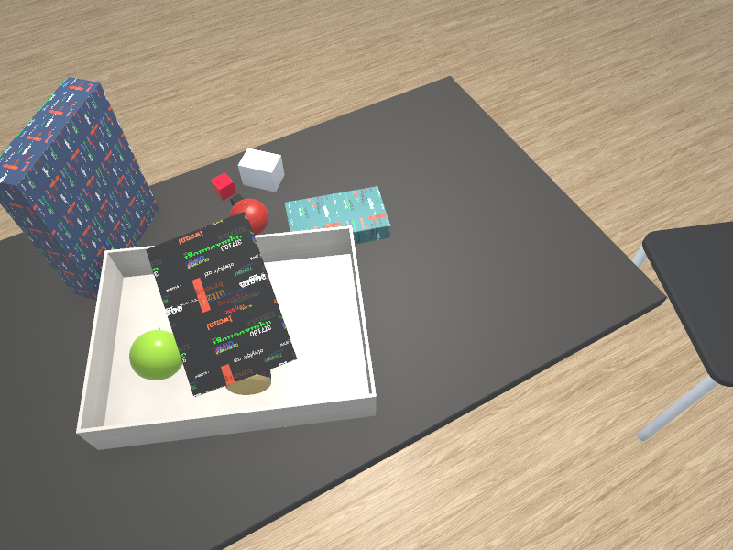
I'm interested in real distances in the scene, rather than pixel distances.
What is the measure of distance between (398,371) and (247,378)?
0.229 m

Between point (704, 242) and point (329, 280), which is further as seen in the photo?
point (704, 242)

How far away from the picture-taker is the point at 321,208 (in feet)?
3.326

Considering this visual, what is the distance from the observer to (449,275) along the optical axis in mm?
977

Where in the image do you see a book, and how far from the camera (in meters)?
(221, 304), 0.798 meters

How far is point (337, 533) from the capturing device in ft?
5.014

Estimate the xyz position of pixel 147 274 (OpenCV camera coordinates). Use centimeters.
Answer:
(-37.6, -0.1, 97.4)

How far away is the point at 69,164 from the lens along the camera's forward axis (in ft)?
2.625

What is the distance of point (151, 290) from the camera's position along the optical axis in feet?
3.145

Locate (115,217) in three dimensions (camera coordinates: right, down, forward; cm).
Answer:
(-41.2, -9.4, 93.4)

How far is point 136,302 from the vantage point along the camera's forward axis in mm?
946

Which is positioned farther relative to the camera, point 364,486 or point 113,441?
point 364,486

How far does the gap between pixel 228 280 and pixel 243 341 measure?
8.7cm

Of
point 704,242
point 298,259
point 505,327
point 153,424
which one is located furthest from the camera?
point 704,242

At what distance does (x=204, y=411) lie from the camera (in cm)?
84.1

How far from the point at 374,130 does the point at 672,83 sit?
6.615 ft

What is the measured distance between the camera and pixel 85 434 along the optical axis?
75.7cm

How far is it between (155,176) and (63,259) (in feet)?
4.899
